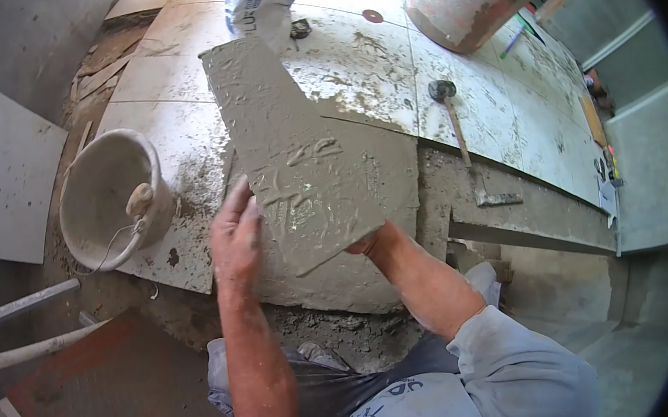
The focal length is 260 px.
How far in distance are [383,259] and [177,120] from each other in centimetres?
64.5

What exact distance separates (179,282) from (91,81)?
920 millimetres

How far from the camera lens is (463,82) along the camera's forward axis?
0.834 metres

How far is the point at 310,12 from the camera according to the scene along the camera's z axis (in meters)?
0.751

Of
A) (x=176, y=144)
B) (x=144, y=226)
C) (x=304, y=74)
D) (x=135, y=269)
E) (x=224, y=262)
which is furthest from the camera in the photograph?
(x=304, y=74)

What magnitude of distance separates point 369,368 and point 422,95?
33.71 inches

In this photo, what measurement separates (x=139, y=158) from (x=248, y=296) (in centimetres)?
45.2

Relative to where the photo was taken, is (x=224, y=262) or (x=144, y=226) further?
(x=144, y=226)

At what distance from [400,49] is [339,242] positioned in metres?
0.837

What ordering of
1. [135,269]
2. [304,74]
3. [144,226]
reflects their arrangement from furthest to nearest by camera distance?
[304,74]
[135,269]
[144,226]

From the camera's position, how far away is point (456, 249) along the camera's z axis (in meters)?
1.033

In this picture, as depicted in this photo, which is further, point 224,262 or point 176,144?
point 176,144

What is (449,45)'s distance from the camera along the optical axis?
81.2 centimetres

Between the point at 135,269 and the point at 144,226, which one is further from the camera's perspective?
the point at 135,269

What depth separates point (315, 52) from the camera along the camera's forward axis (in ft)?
2.363

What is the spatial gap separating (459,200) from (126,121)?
108.7cm

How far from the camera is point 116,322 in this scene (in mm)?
446

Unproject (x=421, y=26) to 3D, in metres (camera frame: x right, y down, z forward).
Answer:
(0.363, -0.707, 0.801)

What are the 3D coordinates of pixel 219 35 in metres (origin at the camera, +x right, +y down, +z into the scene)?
(-0.367, -0.584, 0.667)

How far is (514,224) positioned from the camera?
0.827 m

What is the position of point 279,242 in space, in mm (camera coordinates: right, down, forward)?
(-54, 34, 254)

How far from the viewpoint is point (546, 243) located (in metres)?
0.891

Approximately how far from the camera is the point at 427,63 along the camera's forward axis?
807 mm
